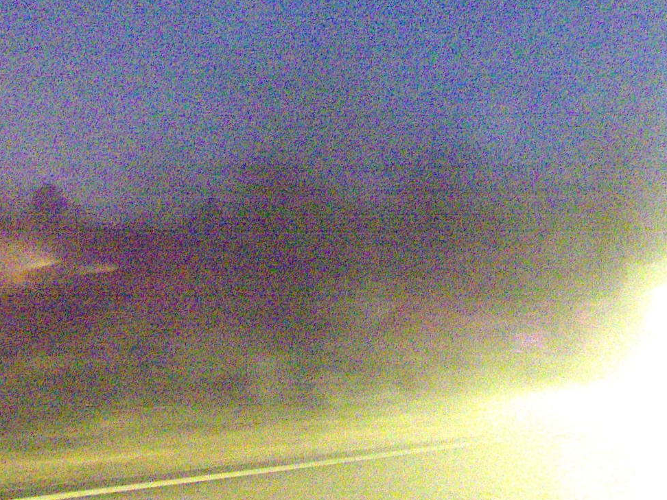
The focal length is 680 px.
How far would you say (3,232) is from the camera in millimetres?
8421

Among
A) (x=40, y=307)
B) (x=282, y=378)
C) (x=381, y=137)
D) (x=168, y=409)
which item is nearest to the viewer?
(x=168, y=409)

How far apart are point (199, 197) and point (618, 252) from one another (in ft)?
31.5

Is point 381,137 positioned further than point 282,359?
Yes

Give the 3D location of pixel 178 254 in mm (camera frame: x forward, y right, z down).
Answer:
(9915, -2287, 61)

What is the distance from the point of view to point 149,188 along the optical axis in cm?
987

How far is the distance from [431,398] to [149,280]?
14.1 feet

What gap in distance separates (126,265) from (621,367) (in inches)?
359

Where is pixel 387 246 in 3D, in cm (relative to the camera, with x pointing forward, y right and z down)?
(1136, 90, -5)

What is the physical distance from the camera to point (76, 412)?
743cm

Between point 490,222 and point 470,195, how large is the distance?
0.84 metres

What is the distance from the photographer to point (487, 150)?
12.9 meters

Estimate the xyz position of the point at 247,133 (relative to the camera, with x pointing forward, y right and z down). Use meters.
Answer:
(10.16, -1.28, -1.66)

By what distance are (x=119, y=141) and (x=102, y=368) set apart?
3.10 meters

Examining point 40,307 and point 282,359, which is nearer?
point 40,307

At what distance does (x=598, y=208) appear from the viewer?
15047 mm

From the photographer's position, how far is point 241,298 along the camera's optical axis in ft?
32.4

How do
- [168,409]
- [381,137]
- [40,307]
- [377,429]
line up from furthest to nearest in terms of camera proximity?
[381,137]
[40,307]
[168,409]
[377,429]

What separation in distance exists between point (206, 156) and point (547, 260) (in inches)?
288

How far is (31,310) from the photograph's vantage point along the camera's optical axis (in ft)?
29.6

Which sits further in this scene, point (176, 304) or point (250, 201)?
point (250, 201)

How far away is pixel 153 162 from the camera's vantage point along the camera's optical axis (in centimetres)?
966

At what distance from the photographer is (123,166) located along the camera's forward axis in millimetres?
9548
